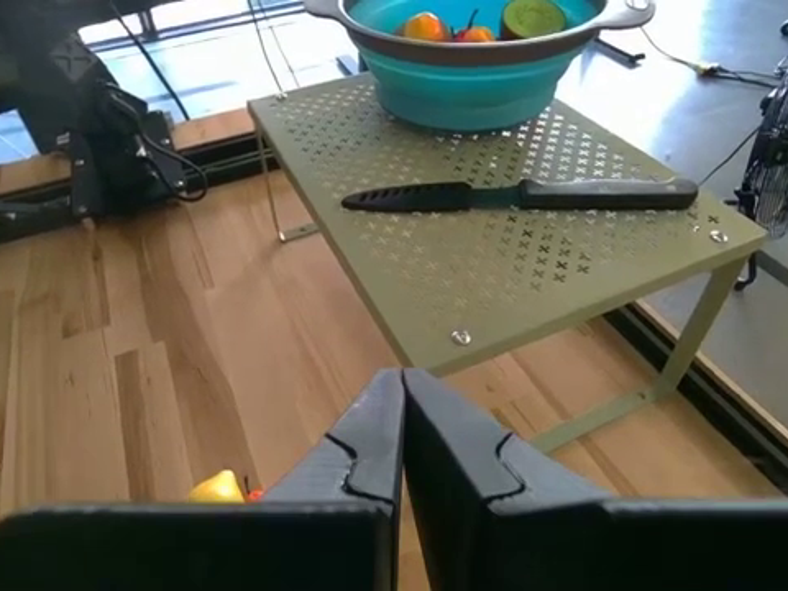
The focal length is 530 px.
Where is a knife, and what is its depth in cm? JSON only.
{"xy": [585, 194], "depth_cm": 32.6}
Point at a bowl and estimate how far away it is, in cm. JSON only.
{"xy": [457, 87], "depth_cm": 34.8}
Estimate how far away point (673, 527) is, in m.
0.03
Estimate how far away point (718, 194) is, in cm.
192.0
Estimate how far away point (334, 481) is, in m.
0.06
